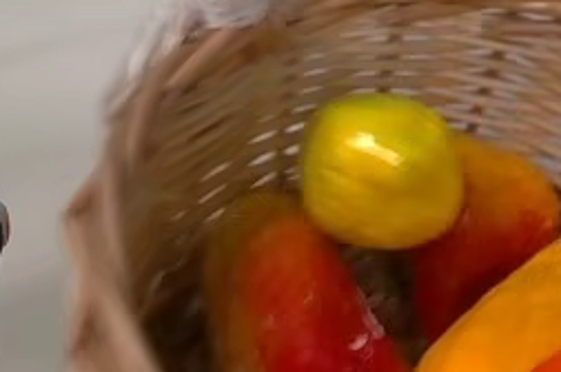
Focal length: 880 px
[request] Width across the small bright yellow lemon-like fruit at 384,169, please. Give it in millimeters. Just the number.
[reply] 47
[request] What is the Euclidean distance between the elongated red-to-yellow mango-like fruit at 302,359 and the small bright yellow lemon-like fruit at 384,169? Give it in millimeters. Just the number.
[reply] 62
